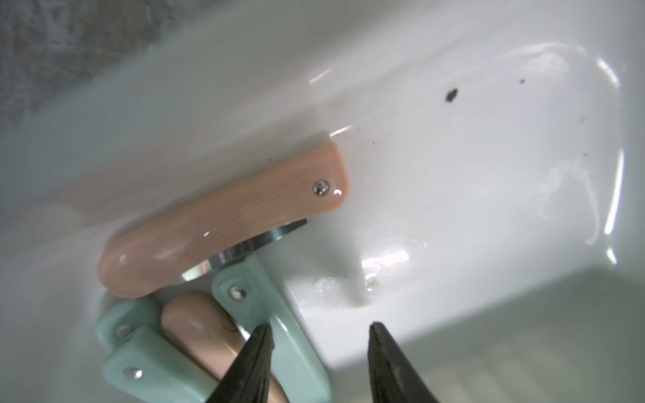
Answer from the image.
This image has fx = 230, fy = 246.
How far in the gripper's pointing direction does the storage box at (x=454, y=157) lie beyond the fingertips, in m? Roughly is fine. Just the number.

0.02

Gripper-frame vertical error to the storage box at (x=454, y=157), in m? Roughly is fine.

0.06 up

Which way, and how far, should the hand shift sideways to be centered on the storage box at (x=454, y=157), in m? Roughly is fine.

0.05 to the right

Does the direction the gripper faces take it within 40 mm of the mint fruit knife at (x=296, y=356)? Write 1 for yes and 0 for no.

1

